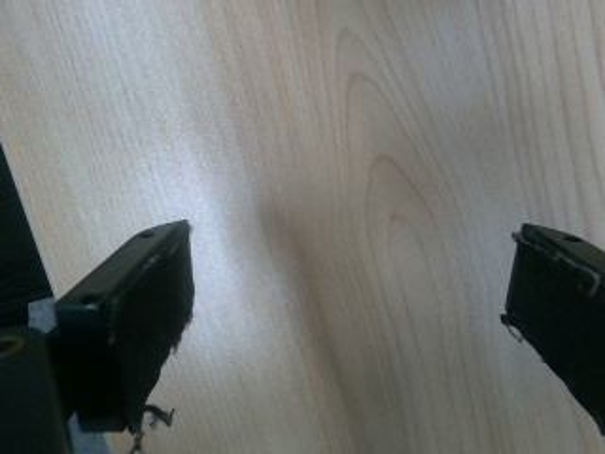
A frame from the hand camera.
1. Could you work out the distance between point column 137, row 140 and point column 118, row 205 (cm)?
2.3 centimetres
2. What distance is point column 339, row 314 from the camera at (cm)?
14.7 centimetres
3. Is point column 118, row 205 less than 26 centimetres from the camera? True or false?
true
